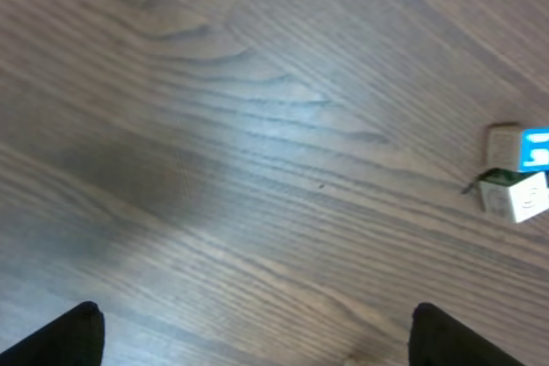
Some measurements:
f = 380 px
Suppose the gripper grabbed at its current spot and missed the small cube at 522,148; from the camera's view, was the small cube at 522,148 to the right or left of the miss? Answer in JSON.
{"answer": "right"}
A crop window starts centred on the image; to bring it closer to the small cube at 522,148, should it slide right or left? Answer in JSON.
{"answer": "right"}
